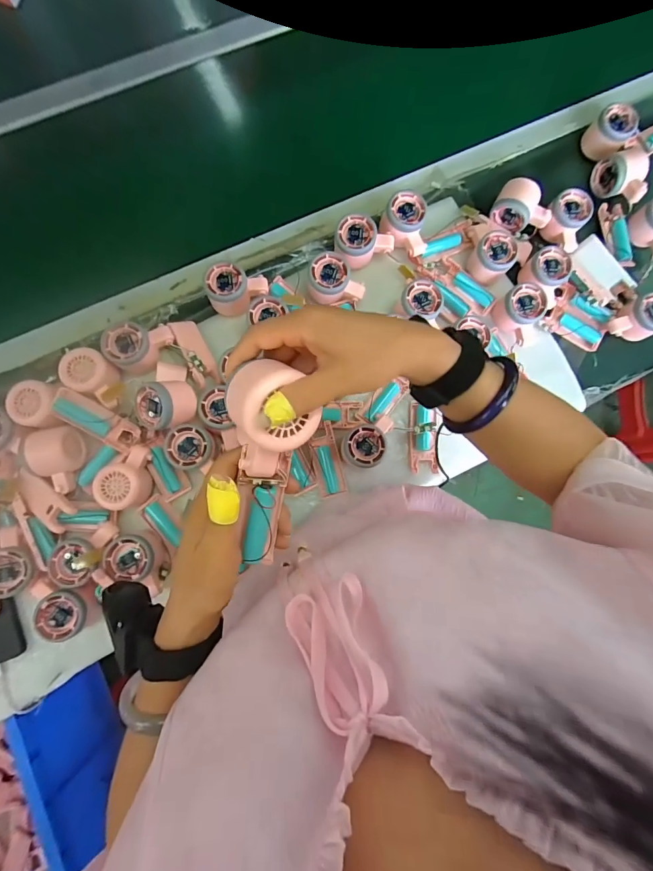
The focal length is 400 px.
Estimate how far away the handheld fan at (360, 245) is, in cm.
57.5
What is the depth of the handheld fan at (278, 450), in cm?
29.9
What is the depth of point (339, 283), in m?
0.54
